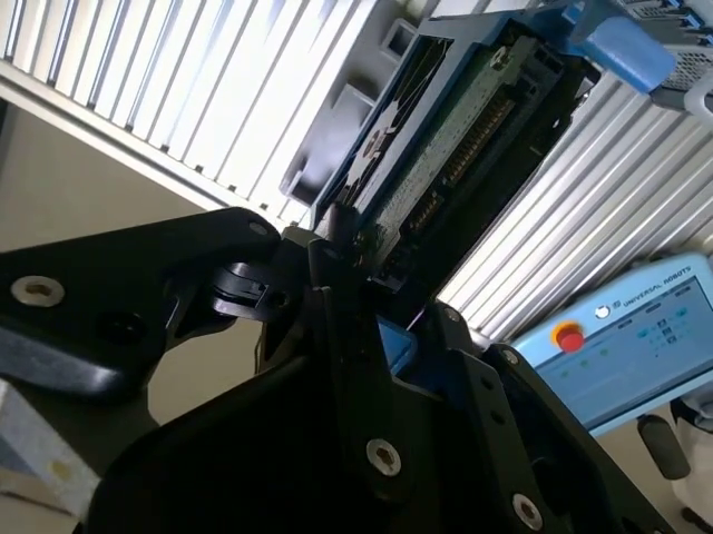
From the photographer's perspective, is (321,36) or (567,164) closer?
(321,36)

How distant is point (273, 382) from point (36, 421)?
36mm

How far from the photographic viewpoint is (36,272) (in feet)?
0.232

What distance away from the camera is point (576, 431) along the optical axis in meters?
0.097

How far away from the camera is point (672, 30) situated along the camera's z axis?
0.303 metres

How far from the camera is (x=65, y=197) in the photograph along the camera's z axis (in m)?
1.391

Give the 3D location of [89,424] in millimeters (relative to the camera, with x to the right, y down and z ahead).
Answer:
(-38, 23, 62)

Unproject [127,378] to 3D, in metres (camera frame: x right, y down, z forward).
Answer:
(-0.033, 0.017, 0.065)

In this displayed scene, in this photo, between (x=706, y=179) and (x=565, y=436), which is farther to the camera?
(x=706, y=179)

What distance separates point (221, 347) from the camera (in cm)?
162.2

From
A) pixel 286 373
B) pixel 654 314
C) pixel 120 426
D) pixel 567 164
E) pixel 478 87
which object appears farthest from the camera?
pixel 654 314

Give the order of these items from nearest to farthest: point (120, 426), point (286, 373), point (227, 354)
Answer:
point (120, 426), point (286, 373), point (227, 354)

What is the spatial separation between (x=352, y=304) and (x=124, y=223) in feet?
5.024

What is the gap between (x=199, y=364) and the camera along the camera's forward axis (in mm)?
1676

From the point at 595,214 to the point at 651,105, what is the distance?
12.0 cm

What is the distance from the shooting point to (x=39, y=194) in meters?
1.389

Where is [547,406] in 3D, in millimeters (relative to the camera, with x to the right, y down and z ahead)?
(45, 33, 102)

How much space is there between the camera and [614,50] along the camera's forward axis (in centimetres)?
9.2

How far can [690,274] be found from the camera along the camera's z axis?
495 millimetres

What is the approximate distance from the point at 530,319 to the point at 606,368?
0.119 m

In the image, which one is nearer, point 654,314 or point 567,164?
point 567,164

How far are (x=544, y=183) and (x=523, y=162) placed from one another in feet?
1.334

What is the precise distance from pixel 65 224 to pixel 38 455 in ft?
5.450
